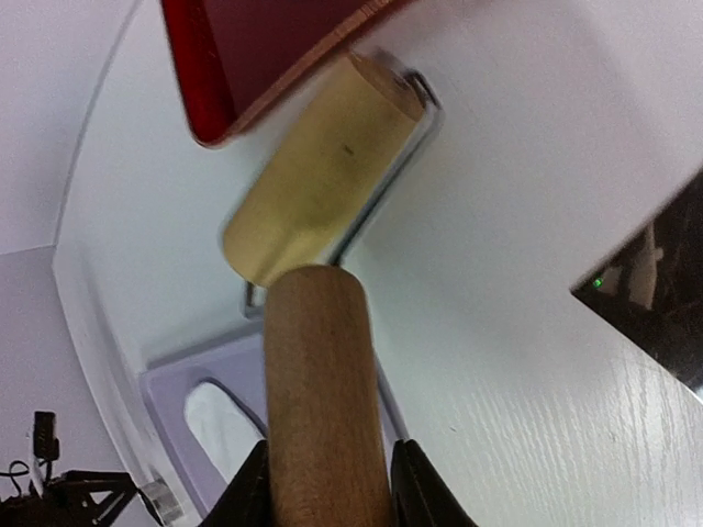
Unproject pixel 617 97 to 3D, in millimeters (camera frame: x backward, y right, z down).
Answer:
(-80, 77, -47)

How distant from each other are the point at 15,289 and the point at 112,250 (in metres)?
0.560

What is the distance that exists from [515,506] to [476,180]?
0.130m

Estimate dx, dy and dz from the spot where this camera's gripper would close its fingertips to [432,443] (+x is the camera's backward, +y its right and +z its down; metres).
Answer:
(-0.047, 0.034, 0.022)

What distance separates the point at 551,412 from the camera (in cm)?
11.0

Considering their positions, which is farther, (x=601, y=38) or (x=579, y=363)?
(x=579, y=363)

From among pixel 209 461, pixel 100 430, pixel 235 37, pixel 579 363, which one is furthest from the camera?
pixel 100 430

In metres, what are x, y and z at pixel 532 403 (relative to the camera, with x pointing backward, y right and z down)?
(-0.114, 0.065, 0.048)

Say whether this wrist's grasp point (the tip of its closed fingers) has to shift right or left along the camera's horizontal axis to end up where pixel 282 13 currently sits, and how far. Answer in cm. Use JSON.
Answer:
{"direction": "left", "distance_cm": 2.9}

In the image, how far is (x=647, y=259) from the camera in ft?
0.277

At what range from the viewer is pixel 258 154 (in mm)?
164

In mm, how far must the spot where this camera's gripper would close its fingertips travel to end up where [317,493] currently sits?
30

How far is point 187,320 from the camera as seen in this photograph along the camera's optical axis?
0.232 m

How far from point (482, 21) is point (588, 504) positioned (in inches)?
6.94

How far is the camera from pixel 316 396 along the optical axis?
0.076m

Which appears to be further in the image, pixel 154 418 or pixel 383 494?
pixel 154 418

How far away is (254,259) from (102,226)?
274mm

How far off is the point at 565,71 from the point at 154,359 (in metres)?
0.327

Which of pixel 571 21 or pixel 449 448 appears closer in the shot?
pixel 571 21

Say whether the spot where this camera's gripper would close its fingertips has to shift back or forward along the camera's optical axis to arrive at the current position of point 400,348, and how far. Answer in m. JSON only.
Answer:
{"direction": "forward", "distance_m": 0.047}

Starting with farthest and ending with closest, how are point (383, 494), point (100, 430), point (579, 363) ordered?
point (100, 430)
point (579, 363)
point (383, 494)

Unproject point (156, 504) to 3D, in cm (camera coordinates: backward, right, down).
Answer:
(-40.8, -25.9, 33.2)

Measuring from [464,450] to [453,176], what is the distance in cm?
10.4

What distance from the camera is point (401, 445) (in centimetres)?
7.8

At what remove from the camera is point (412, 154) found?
0.122m

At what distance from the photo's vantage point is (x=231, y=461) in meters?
0.244

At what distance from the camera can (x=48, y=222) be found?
0.493 meters
